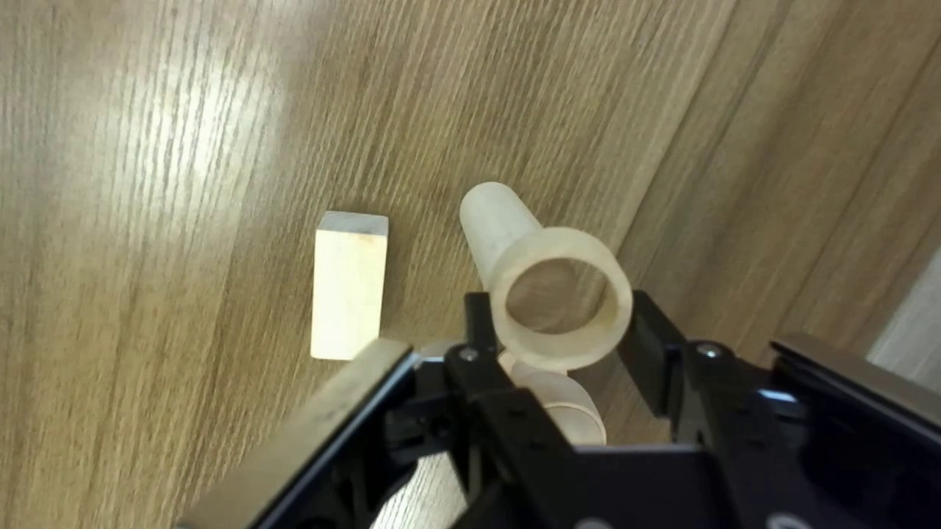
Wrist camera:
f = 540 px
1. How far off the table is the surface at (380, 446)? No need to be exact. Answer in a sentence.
It's 16 cm up.
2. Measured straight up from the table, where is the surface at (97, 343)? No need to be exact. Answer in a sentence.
Its height is 0 cm.
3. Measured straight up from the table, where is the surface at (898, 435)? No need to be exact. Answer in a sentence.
It's 18 cm up.
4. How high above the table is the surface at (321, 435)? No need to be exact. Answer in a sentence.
It's 17 cm up.
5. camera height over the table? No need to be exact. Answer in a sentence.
It's 25 cm up.
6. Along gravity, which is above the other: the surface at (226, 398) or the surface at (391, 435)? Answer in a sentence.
It's the surface at (391, 435).
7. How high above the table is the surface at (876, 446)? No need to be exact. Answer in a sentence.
It's 17 cm up.
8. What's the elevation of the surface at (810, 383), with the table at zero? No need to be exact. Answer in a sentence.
Its height is 16 cm.
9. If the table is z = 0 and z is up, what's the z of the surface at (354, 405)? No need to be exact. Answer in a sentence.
It's 16 cm up.
